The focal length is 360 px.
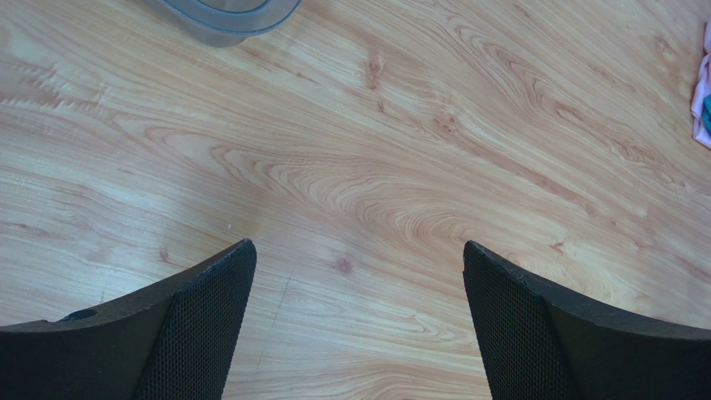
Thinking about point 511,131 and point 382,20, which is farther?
point 511,131

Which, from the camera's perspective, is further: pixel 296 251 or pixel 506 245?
pixel 506 245

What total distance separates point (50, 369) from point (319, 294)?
24.1 cm

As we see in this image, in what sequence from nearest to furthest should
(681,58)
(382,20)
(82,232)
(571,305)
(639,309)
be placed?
(571,305) < (82,232) < (382,20) < (639,309) < (681,58)

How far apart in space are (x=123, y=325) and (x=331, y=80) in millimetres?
267

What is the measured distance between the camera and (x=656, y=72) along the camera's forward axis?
0.52 metres

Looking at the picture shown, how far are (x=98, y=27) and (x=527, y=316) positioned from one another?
0.29 m

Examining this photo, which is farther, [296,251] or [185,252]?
[296,251]

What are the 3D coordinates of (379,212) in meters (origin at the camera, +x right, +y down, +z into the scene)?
(0.016, 0.008, 0.314)

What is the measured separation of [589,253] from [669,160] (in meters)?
0.23

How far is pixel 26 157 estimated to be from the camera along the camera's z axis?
0.21 m

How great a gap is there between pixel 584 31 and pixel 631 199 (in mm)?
226

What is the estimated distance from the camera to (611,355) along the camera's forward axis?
0.201 feet

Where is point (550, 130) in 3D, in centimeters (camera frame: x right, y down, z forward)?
(22.0, -8.5, 41.4)

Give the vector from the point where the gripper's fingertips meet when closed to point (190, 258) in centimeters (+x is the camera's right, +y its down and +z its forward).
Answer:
(-11.7, 1.9, 10.0)

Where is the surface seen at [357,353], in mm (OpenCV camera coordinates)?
(-3, 124, 298)

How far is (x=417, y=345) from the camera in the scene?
1.060 ft

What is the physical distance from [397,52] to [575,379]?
312 millimetres

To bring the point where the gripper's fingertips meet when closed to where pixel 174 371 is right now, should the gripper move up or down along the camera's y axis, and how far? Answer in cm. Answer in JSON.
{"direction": "down", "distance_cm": 2.1}

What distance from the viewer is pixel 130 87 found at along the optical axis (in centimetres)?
23.9

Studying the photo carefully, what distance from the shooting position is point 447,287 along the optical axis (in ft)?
1.12

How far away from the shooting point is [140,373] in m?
0.07

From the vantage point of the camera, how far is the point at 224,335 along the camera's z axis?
11.5cm

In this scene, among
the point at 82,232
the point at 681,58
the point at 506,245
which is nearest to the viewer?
the point at 82,232

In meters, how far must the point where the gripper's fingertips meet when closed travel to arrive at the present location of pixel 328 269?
0.15

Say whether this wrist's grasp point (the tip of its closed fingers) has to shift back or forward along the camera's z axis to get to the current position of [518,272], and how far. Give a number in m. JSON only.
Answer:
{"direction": "back", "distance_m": 0.043}

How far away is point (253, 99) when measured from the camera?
27.3cm
